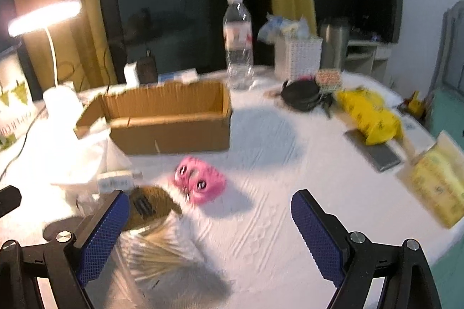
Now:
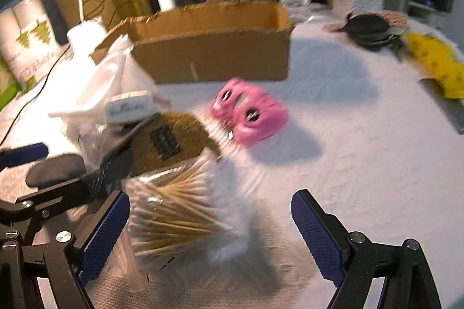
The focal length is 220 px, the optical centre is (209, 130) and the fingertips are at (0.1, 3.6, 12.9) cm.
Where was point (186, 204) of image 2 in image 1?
[164, 247]
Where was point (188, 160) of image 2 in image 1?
[161, 218]
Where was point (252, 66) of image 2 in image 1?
[202, 142]
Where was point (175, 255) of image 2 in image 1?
[159, 279]
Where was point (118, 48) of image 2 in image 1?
[99, 130]
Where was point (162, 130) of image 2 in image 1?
[141, 199]
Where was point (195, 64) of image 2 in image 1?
[158, 141]
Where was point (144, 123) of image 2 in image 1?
[129, 195]
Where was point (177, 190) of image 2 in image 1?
[157, 238]
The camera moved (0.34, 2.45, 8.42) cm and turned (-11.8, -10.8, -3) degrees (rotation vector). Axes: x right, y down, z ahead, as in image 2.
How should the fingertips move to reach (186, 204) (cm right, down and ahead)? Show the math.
Same point in image 1: (164, 247)
Lens distortion: too large to triangulate
Depth ≈ 12.7 cm
Right of the camera ≈ -1.4 cm
Down from the camera ≈ 4.5 cm
From the fingertips = (right, down, depth) − fingertips = (-1.4, 4.5, 12.7) − (0.1, 3.6, 12.9) = (-1.5, 0.9, -0.2) cm
Between the fingers? yes
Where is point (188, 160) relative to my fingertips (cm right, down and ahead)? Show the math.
Same point in image 1: (161, 218)
Lens distortion: too large to triangulate
Depth ≈ 15.4 cm
Right of the camera = (x − centre x) × depth ÷ focal length = (188 − 209) × 15.4 ÷ 220 = -1.5 cm
Down from the camera = (y − centre y) × depth ÷ focal length = (160 − 130) × 15.4 ÷ 220 = 2.1 cm
From the fingertips = (right, down, depth) − fingertips = (-1.5, 2.1, 15.4) − (0.1, 3.6, 12.9) = (-1.6, -1.5, 2.5) cm
Between the fingers? no
